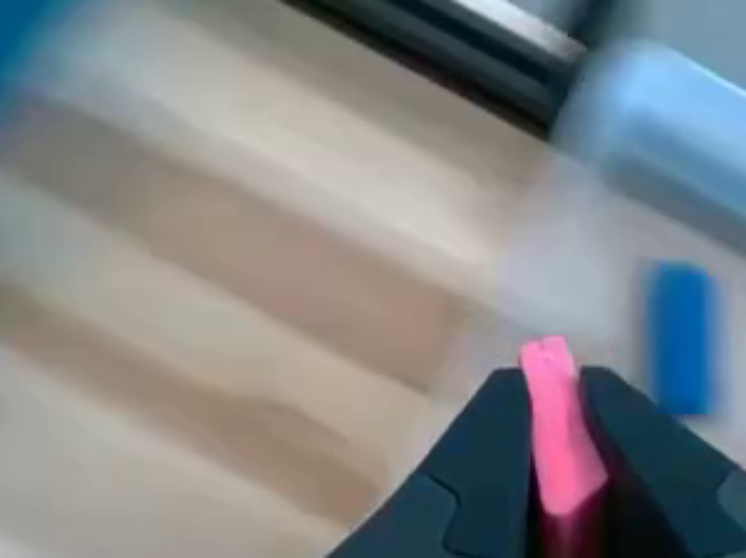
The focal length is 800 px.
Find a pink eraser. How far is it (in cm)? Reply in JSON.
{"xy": [571, 472], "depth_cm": 8.1}
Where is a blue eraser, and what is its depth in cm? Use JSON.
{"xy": [680, 293], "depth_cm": 26.1}
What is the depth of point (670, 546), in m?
0.063
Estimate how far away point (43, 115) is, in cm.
24.7
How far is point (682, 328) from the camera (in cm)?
25.6
